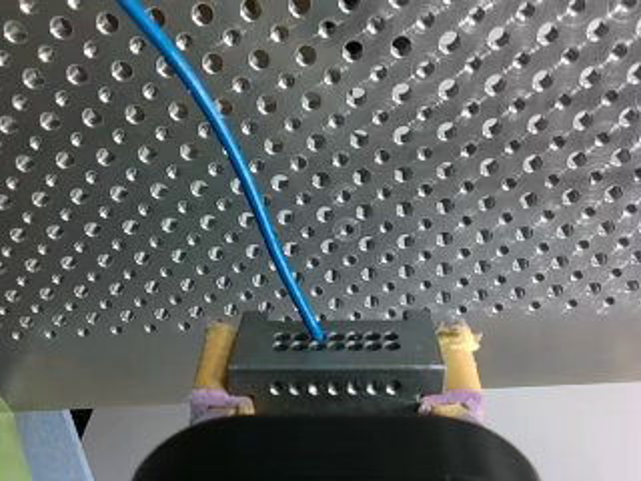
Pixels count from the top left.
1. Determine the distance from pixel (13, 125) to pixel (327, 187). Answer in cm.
14.7 cm
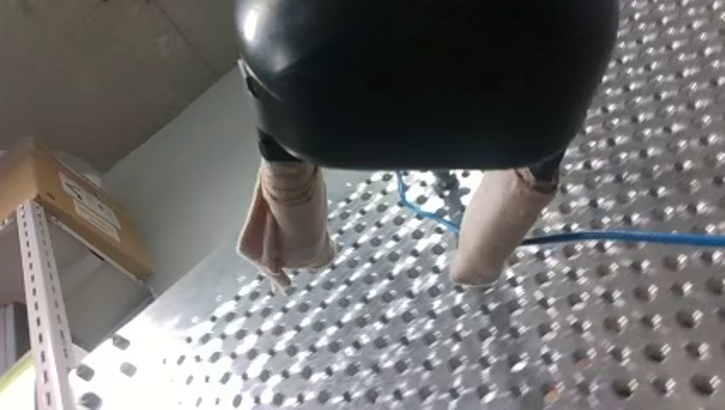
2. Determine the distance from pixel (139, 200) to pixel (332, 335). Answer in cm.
195.8 cm
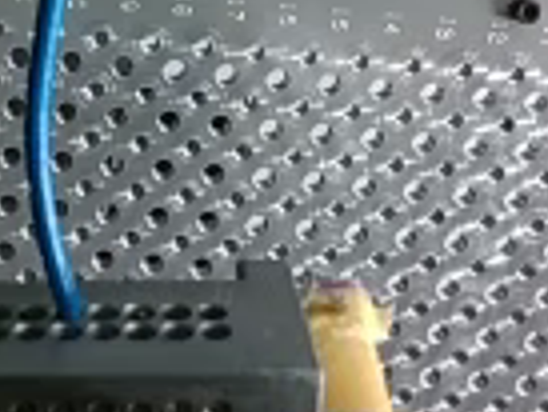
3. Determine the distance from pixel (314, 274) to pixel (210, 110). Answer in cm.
8.3 cm
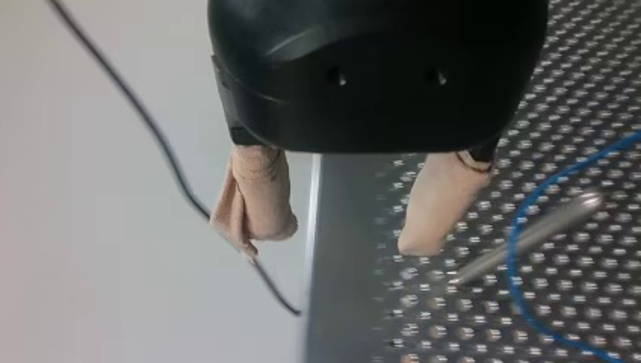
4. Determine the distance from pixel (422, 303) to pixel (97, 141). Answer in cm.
27.4 cm
